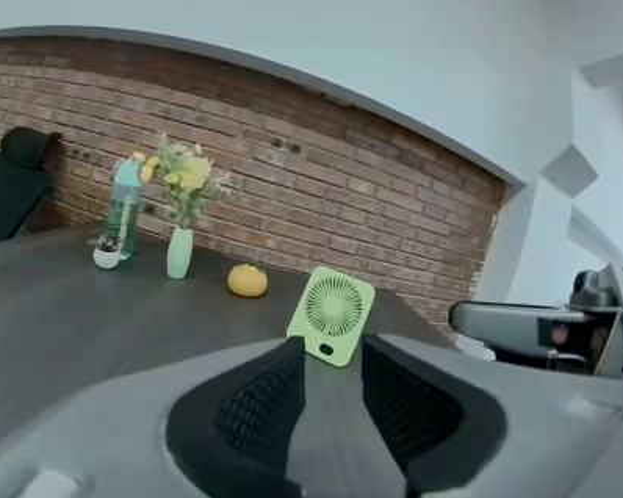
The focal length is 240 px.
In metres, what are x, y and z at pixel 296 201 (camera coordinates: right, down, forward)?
(-0.057, -0.177, 0.869)

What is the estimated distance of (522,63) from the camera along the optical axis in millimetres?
699

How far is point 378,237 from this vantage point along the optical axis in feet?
3.081

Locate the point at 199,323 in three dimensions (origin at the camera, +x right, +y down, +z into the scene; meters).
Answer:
(-0.218, 0.146, 0.443)

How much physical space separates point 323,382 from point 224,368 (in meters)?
0.351

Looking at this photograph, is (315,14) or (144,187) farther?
(144,187)

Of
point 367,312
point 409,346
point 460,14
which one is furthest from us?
point 460,14

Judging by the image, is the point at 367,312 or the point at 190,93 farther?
the point at 190,93

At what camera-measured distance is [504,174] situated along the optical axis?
849mm

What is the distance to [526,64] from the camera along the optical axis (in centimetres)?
70.3

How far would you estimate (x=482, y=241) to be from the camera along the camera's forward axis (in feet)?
3.333

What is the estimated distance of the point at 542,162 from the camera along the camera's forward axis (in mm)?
760

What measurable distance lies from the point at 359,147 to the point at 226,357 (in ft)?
2.958

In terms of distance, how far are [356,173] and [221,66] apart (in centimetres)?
66.2

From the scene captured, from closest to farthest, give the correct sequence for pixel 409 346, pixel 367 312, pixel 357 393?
pixel 409 346
pixel 357 393
pixel 367 312

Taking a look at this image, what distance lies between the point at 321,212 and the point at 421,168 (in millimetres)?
475

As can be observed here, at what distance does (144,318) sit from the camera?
0.392 meters

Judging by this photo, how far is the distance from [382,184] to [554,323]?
33.59 inches

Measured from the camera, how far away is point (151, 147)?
0.756 meters

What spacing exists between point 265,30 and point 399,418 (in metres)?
0.954

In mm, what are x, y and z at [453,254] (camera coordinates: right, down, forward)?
(670, 38, 1005)

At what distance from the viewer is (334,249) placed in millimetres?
927

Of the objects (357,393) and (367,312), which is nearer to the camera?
(357,393)
